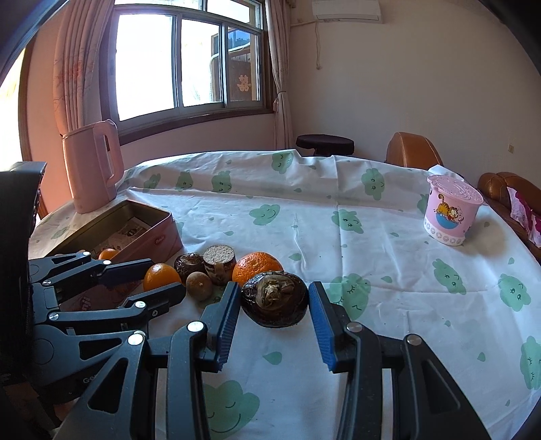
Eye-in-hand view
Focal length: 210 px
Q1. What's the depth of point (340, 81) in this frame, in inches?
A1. 69.9 in

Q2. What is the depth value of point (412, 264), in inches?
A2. 8.2 in

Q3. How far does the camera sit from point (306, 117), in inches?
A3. 86.2 in

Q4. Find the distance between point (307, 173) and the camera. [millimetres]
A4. 353 mm

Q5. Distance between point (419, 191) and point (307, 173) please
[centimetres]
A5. 22.1 cm

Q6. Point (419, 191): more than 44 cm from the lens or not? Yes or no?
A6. no

